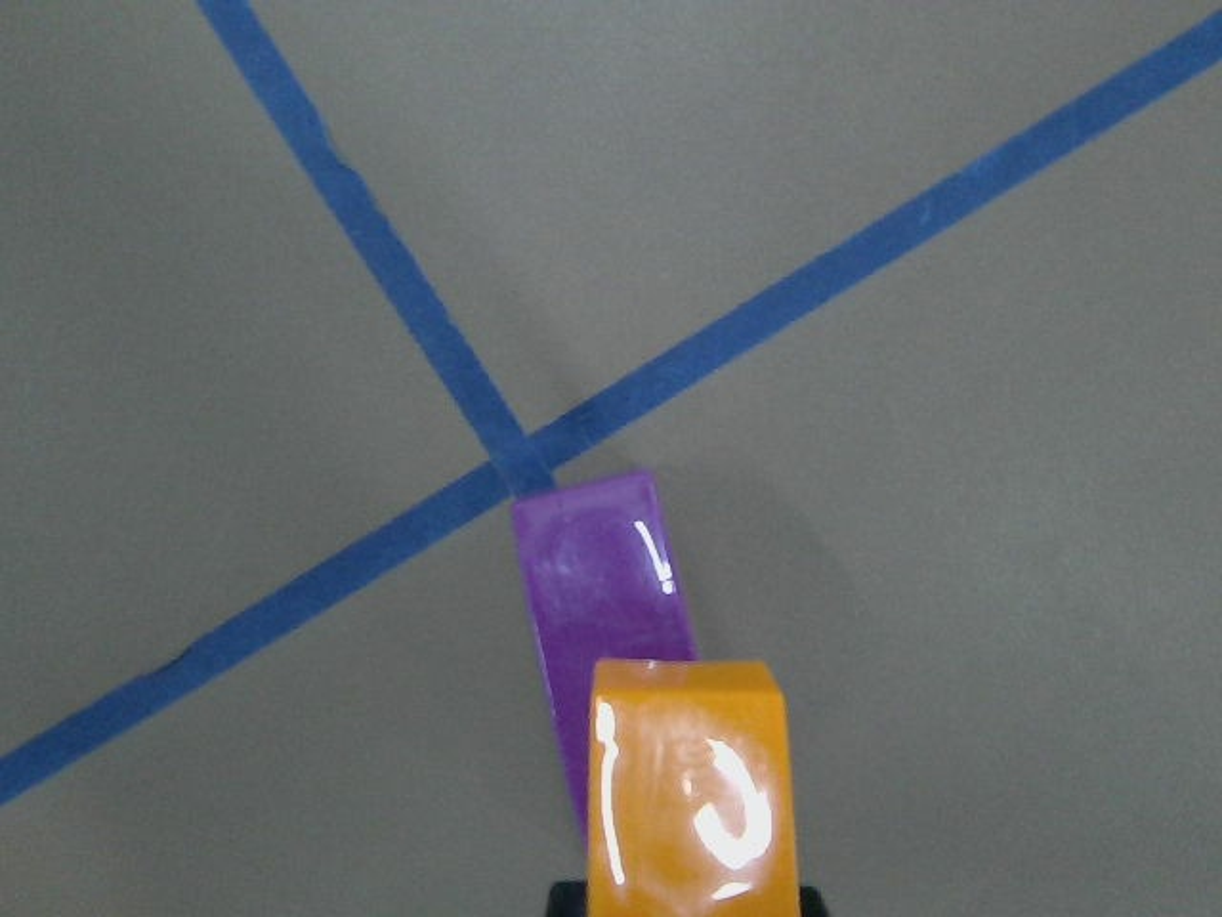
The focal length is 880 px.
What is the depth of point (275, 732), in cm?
21.0
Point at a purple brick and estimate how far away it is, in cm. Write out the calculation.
Location: (596, 585)
Endpoints: (542, 666), (692, 634)
Span in pixels = √((692 − 542)² + (666 − 634)²) = 153 px
True span ≈ 3.1 cm
Distance = focal length × true span ÷ span in pixels = 880 × 3.1 ÷ 153 = 17.8 cm
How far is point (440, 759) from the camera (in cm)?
20.9
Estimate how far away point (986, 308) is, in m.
0.202
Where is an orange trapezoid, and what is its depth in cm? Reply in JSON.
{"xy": [690, 793], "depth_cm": 13.3}
